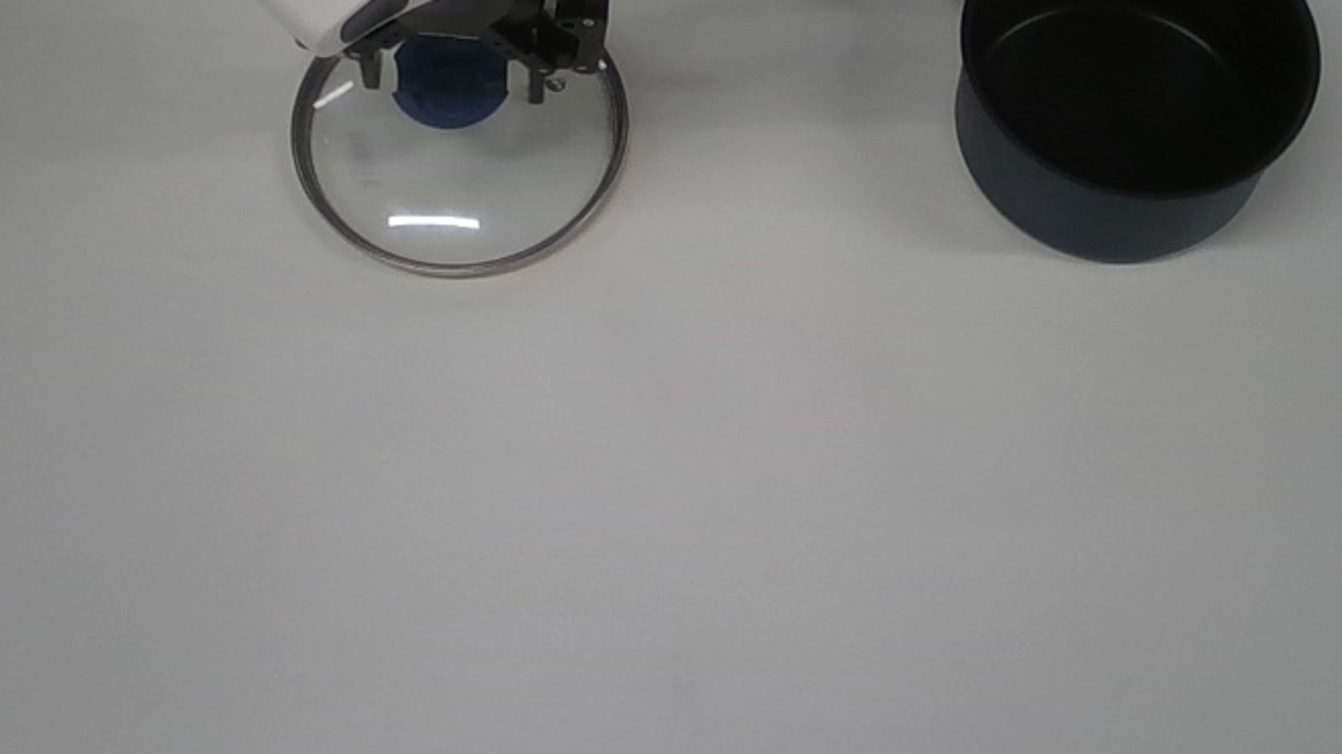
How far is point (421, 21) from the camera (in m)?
0.758
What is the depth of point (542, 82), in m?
0.872
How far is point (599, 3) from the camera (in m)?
0.807
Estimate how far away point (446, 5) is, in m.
0.745
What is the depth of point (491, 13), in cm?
76.4
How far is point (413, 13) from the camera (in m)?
0.754
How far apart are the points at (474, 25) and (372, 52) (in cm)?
9.9
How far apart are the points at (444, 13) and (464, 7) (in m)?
0.010
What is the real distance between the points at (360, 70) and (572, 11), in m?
0.126
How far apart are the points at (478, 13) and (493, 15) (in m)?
0.007
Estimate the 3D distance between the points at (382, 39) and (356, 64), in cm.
5.5
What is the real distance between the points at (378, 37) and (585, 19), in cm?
9.6
